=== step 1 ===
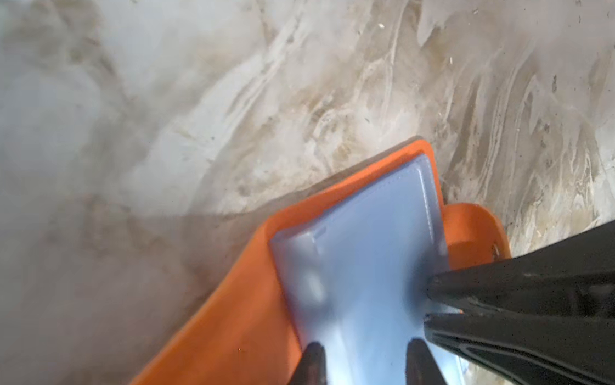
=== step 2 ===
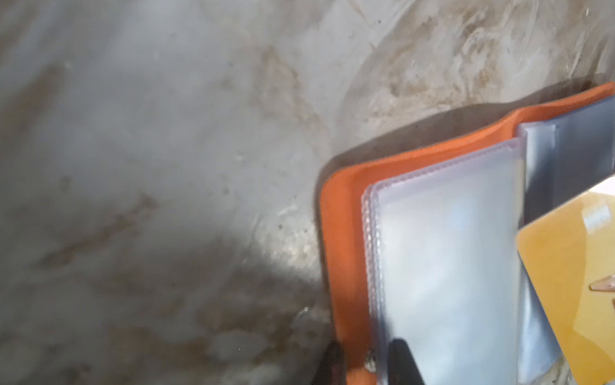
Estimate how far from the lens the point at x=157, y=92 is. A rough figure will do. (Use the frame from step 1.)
Roughly 95 mm.

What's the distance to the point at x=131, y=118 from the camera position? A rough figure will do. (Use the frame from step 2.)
Roughly 67 mm from the viewpoint.

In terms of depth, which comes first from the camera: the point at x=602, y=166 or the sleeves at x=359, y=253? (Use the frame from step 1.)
The closer one is the sleeves at x=359, y=253.

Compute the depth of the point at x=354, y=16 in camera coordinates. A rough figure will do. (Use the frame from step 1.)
Roughly 120 mm from the viewpoint.

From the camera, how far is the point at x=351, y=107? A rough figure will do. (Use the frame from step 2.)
It's about 86 mm away.

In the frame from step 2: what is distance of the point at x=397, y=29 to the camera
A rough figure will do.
Roughly 86 mm from the viewpoint.

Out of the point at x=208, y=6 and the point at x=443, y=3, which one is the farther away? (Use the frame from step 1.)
That would be the point at x=443, y=3.

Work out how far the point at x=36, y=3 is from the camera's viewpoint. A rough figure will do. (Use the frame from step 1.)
That's 82 mm.

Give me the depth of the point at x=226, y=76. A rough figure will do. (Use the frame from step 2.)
I'd say 72 mm.

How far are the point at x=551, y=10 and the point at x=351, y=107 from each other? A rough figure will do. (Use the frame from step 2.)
About 90 mm, straight-line.

